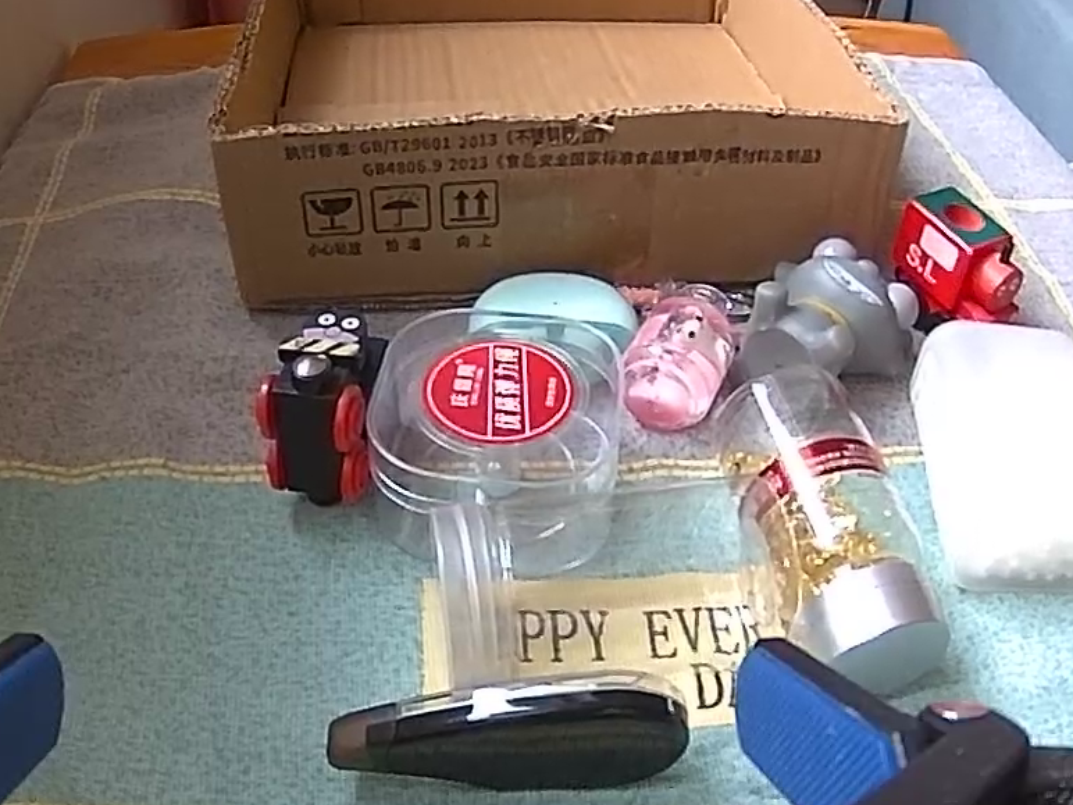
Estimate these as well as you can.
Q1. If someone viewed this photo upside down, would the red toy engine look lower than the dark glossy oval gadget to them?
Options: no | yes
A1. yes

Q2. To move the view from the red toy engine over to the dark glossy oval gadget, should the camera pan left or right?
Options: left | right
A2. left

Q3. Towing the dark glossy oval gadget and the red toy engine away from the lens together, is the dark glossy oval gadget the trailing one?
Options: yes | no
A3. yes

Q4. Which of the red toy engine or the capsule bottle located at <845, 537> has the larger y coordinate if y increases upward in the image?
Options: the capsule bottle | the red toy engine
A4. the red toy engine

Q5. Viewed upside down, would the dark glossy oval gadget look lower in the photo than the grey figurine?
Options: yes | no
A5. no

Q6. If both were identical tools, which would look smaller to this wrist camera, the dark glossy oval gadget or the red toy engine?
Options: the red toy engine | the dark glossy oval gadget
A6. the red toy engine

